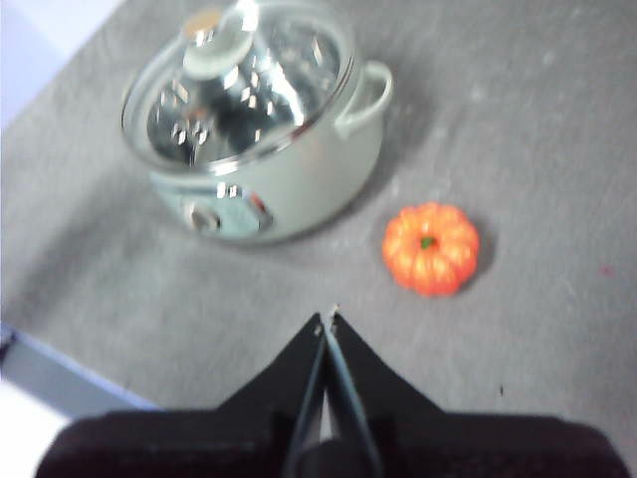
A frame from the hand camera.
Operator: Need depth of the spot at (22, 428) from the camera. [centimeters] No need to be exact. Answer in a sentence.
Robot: The distance between the camera and the spot at (22, 428) comes out to 47 centimetres.
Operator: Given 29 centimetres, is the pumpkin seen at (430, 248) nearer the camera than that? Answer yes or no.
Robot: no
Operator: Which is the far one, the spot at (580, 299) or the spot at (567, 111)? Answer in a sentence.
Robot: Depth comparison of the spot at (580, 299) and the spot at (567, 111): the farther is the spot at (567, 111).
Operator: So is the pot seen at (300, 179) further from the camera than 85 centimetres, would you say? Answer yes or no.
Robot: no
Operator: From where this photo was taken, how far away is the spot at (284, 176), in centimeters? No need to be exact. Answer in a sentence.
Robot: The depth of the spot at (284, 176) is 38 centimetres.
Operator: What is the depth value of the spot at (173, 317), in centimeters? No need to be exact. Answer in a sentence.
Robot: The spot at (173, 317) appears at a camera distance of 47 centimetres.
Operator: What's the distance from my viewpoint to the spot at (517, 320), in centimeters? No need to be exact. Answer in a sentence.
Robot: The photo places the spot at (517, 320) at a depth of 37 centimetres.
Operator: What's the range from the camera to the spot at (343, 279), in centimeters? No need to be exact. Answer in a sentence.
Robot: The spot at (343, 279) is at a depth of 44 centimetres.
